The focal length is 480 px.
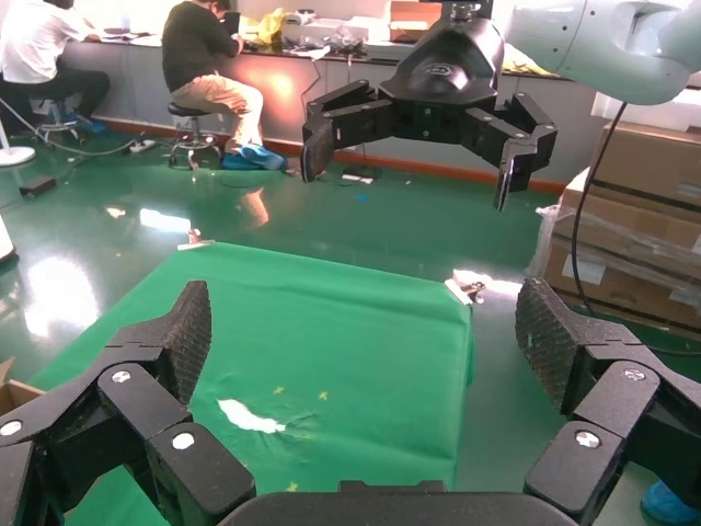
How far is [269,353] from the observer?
0.736 metres

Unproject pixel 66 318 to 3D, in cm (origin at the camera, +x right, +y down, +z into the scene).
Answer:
(-119.1, 23.3, 194.4)

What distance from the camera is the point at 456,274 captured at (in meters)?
2.355

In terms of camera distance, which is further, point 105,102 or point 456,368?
point 105,102

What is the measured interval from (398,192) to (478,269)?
3.144 feet

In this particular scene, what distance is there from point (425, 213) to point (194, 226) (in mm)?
1363

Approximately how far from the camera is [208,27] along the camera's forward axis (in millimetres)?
2959

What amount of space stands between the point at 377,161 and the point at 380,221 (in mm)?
884

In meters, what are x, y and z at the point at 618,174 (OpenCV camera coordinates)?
(1.011, -0.333, 1.828)

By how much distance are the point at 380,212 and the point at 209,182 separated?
3.875 ft

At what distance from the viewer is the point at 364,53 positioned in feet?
10.122

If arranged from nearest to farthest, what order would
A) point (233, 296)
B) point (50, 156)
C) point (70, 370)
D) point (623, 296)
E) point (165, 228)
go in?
point (70, 370)
point (233, 296)
point (623, 296)
point (165, 228)
point (50, 156)

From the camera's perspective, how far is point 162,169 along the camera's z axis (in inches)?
131.35

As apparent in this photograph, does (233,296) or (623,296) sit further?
(623,296)

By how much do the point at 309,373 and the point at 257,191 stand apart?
99.34 inches

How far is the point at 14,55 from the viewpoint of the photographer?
124.38 inches

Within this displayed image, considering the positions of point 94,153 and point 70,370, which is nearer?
point 70,370

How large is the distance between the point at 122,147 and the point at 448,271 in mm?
2723

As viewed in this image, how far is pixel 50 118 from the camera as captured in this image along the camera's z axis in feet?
12.419

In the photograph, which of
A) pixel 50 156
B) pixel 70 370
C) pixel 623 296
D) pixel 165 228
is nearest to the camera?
pixel 70 370

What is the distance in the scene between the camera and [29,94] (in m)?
3.576

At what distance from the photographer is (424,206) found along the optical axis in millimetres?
3002

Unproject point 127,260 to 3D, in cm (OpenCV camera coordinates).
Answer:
(-111.5, -1.3, 234.1)
